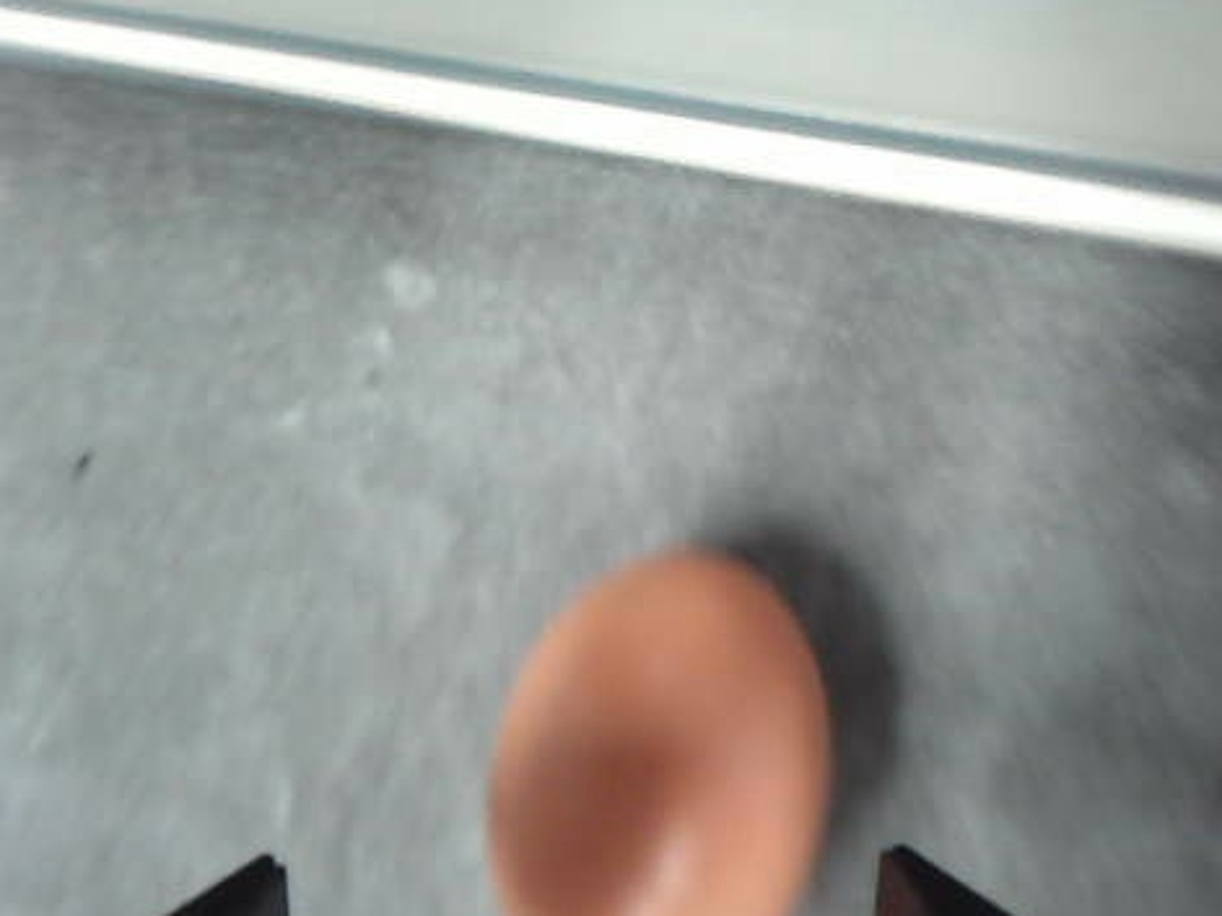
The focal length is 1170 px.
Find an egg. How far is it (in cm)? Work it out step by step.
Pixel: (660, 766)
Edge pixels: (491, 765), (825, 818)
Span in the image = sqrt((825 - 491)^2 + (818 - 765)^2) = 338 px
Actual span ≈ 4.3 cm
Depth = focal length * actual span / span in the image = 1170 * 4.3 / 338 = 14.9 cm
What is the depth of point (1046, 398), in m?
0.166
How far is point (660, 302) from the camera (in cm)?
18.6
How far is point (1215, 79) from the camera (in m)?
0.113
